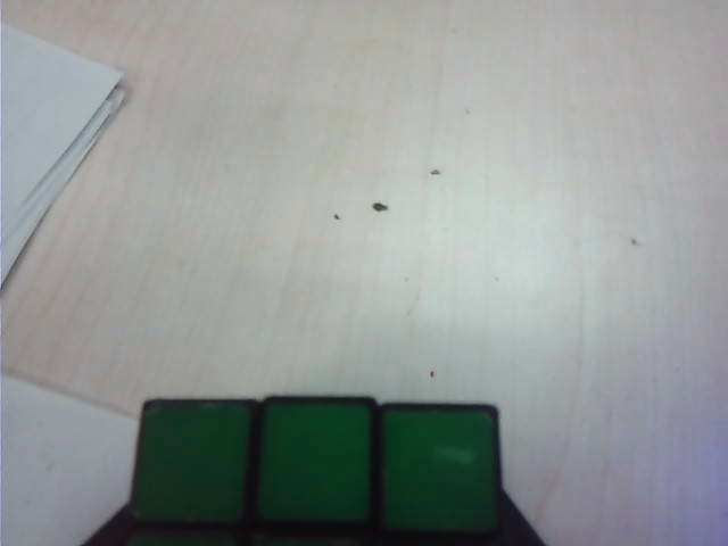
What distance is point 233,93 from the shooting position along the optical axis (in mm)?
183

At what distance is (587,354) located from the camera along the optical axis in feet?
0.526

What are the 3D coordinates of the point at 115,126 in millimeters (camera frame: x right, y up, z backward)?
(-87, 50, -175)

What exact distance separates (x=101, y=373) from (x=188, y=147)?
0.077 meters

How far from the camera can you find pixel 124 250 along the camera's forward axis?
0.159 meters

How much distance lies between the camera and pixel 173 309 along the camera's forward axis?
154 millimetres

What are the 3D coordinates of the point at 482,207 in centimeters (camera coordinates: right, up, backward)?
(3.7, 2.3, -17.5)

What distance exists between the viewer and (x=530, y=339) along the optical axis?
0.526ft

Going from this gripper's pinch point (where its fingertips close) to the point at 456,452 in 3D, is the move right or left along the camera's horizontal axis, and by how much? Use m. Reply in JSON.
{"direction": "right", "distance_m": 0.022}

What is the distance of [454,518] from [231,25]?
0.609 feet

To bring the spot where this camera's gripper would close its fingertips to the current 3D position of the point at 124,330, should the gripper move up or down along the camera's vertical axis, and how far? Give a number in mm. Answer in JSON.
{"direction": "up", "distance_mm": 22}

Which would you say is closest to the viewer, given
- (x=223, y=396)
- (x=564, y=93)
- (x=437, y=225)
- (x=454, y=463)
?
(x=454, y=463)

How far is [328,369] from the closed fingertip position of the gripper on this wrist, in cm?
5.8

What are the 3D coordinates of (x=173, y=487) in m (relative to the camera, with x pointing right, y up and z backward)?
(-0.031, -0.033, -0.079)

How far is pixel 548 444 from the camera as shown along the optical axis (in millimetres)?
150

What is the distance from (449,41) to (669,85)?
8.6cm

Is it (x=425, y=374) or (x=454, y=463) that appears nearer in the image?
(x=454, y=463)

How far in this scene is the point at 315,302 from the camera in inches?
6.26

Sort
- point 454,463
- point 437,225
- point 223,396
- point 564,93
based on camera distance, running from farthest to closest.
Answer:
point 564,93 → point 437,225 → point 223,396 → point 454,463

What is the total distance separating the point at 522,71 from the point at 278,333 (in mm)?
135

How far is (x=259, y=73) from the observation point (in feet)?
0.614

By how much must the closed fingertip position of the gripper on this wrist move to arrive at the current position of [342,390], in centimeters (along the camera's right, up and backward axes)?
(0.0, 0.4, -5.5)

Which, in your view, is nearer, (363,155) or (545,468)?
(545,468)

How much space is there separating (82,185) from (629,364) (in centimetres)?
18.1

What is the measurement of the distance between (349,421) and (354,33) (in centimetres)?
16.3

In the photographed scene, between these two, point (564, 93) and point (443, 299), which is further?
point (564, 93)

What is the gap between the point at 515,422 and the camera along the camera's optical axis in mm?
151
